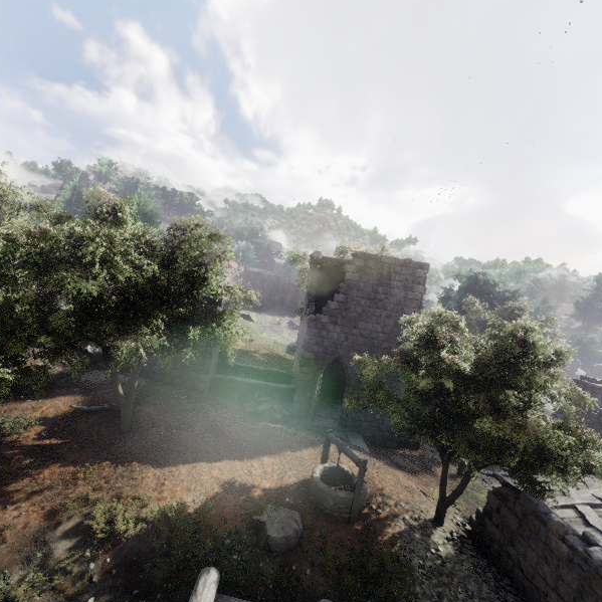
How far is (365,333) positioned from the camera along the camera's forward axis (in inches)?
690

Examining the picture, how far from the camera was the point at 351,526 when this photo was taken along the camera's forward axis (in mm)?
10463

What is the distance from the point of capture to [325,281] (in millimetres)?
22869

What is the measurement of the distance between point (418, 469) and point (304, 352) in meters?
8.03

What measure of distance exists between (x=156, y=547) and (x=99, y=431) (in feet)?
17.7

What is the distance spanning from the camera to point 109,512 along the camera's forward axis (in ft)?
28.3

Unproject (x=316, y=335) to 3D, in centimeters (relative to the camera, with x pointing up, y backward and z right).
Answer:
(-189, -1739, 81)

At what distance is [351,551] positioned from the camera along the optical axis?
924cm

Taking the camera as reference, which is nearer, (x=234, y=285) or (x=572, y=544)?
(x=572, y=544)

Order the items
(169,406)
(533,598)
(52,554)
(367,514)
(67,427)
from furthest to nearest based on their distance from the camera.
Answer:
(169,406), (67,427), (367,514), (533,598), (52,554)

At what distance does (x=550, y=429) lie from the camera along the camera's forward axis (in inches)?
331

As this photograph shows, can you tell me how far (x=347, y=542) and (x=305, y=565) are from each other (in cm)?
175

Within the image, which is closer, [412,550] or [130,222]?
[412,550]

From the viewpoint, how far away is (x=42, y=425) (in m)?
11.7

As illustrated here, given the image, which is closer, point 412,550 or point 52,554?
point 52,554

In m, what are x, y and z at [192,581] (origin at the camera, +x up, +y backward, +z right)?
(-6.76, -7.71, -2.61)

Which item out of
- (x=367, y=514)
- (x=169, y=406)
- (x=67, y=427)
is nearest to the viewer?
(x=367, y=514)

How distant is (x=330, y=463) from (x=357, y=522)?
211cm

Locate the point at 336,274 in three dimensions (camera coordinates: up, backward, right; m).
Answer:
(1.80, -22.87, 2.50)

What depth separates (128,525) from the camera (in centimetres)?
847

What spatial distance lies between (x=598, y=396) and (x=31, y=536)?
30395 millimetres

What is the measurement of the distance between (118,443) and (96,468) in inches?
46.2

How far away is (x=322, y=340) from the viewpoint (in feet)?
57.2
